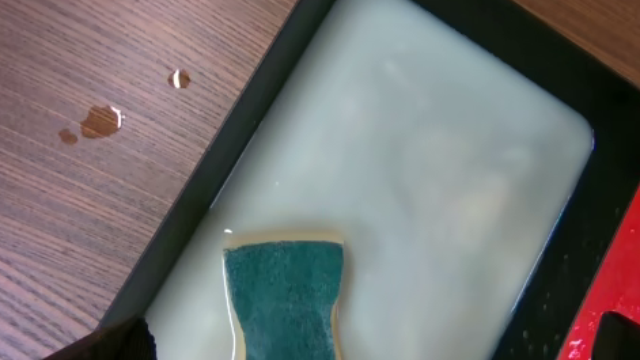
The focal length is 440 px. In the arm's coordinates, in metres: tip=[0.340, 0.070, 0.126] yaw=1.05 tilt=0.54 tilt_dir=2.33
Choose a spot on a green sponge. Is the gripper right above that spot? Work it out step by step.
Green sponge: pixel (284, 273)
Where the gripper would land: (331, 270)
Error right in the image ≈ -0.021 m
Error up in the image ≈ -0.002 m
Image right, in the arm's axes = (cos(yaw), sin(yaw)) = (cos(1.05), sin(1.05)) = (0.498, 0.867)
Image up, in the arm's axes = (-sin(yaw), cos(yaw)) = (-0.867, 0.498)
Move = error right × image right + error up × image up = -0.021 × (0.498, 0.867) + (-0.002) × (-0.867, 0.498) = (-0.009, -0.019) m
Goal = tip + move = (0.340, 0.070) + (-0.009, -0.019) = (0.331, 0.051) m
Length of the move = √((-0.009)² + (-0.019)²) = 0.021 m
Lined up (within 0.02 m)? 0.021 ≥ 0.02, so no
